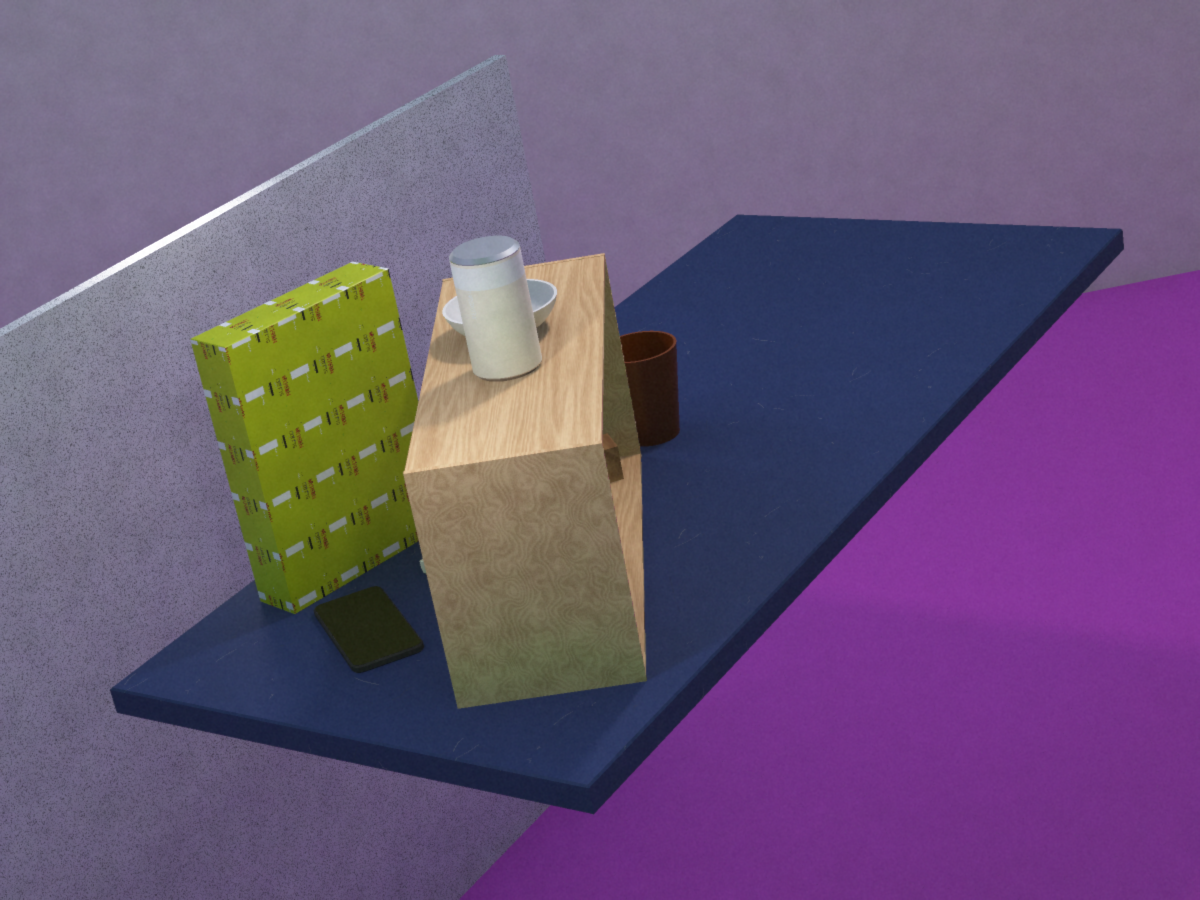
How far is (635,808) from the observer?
3426 millimetres

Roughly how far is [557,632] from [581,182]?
2856 millimetres

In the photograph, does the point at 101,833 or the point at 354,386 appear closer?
the point at 354,386

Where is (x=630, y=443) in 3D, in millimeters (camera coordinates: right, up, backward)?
(33, 7, -2419)

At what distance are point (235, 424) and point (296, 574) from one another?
0.171 meters

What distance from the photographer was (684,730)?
11.824ft

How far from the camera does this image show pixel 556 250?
4795 mm

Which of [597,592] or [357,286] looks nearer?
[597,592]

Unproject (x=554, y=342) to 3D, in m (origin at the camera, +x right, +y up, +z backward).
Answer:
(-0.043, 0.103, -2.130)

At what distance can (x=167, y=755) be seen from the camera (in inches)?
107.96

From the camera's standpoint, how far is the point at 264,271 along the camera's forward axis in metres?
2.811

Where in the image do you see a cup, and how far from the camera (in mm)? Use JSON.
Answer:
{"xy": [653, 384], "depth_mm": 2412}

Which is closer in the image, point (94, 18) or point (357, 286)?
point (357, 286)

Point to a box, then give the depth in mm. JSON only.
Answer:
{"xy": [315, 431], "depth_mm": 2209}

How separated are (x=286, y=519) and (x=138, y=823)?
68.4 cm

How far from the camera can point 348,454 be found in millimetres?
2245

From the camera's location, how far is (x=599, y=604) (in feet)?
6.449

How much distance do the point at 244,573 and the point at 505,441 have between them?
38.51 inches

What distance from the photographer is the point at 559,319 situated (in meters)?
2.183
